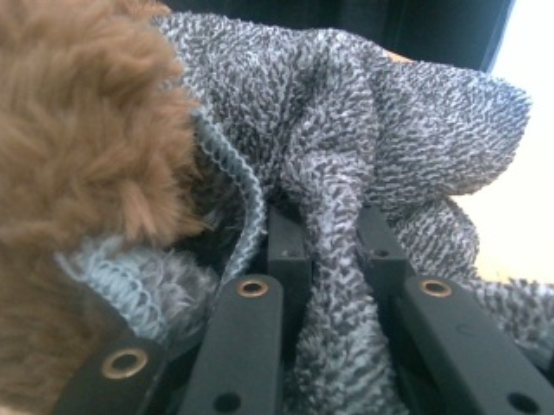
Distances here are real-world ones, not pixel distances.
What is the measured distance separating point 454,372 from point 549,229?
27.1 centimetres

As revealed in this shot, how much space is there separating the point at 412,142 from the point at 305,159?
0.098 feet

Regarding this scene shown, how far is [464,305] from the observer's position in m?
0.07

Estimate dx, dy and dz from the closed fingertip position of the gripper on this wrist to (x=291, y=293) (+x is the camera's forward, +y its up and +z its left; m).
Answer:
(-0.035, -0.011, 0.009)

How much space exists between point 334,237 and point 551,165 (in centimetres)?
34.7

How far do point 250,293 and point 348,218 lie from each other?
0.03 metres

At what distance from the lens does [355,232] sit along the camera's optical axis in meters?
0.09

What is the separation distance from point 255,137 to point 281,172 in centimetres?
1.1

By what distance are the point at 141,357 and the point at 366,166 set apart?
0.06 metres

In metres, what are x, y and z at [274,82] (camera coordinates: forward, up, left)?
(0.093, 0.031, 0.001)

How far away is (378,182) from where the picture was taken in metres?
0.10

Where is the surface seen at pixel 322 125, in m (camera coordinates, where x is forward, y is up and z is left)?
(0.091, 0.020, -0.011)

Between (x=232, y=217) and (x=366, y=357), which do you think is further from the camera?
(x=232, y=217)

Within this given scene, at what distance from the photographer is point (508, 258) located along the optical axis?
0.24 m

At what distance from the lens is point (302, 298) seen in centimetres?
7.7

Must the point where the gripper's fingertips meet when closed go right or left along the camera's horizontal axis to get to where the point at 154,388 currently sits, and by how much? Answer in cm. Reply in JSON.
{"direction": "left", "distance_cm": 3.0}

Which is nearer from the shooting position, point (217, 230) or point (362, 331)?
point (362, 331)

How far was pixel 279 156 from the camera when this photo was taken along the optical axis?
9.6cm

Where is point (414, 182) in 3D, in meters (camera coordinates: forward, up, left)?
(0.099, 0.007, -0.037)

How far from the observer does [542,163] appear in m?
0.33

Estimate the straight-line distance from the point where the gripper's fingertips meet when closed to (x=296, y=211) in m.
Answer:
0.02

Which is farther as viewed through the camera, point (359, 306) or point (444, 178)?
point (444, 178)

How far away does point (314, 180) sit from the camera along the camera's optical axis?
0.09 meters

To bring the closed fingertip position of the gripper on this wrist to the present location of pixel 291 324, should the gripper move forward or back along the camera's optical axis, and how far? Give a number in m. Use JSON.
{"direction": "back", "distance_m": 0.034}

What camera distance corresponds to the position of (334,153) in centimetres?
9.1
